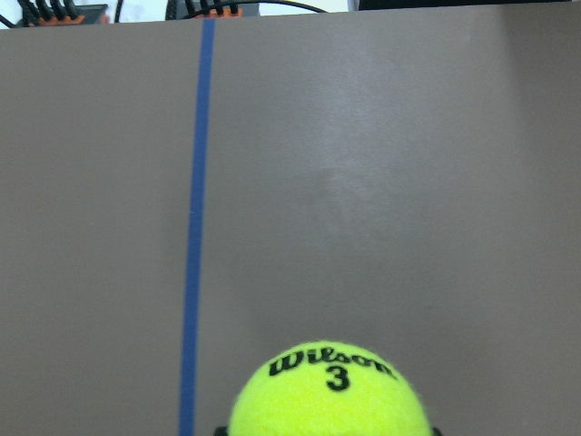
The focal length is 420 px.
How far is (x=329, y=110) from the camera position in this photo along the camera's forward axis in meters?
0.332

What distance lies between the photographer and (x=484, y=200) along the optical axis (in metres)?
0.301

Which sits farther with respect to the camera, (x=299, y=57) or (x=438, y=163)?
(x=299, y=57)

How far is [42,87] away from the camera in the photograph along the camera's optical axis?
36.1 cm

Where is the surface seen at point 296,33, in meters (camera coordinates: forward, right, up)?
(0.356, 0.005, 0.156)

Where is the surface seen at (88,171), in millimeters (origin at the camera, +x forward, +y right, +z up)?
(335, -162, 36)

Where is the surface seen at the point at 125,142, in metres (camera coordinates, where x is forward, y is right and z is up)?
(0.339, -0.134, 0.060)

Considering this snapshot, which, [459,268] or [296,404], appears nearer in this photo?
[296,404]

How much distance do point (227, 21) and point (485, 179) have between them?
251 millimetres

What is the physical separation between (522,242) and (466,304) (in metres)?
0.060

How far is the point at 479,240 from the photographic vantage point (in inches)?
11.56

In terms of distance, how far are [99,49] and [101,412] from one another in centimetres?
29.5

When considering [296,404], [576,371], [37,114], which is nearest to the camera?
[296,404]

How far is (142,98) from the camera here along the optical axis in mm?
350

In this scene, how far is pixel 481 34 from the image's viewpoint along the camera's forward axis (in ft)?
1.116

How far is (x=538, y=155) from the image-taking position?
12.10 inches

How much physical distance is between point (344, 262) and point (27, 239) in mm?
243

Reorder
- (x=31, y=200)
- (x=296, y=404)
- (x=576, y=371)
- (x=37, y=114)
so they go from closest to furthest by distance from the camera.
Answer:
(x=296, y=404) → (x=576, y=371) → (x=31, y=200) → (x=37, y=114)

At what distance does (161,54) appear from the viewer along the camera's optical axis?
36.1 cm

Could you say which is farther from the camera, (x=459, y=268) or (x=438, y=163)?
(x=438, y=163)

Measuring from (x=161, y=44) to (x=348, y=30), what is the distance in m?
0.161

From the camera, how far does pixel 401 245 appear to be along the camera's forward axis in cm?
29.7

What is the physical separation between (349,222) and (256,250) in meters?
0.070
